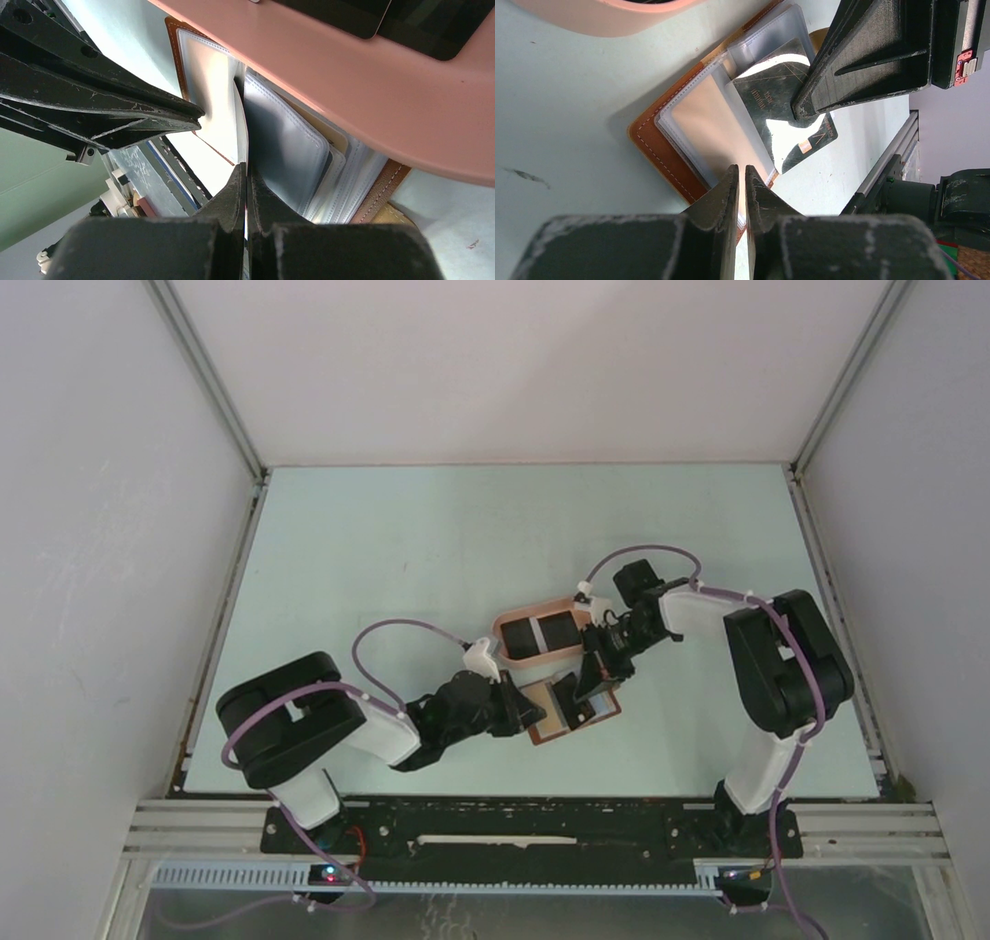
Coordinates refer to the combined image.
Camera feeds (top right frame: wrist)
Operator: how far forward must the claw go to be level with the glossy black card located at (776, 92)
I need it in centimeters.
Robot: 4.3
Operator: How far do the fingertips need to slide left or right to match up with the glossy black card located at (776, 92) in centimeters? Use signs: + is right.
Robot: 2.2
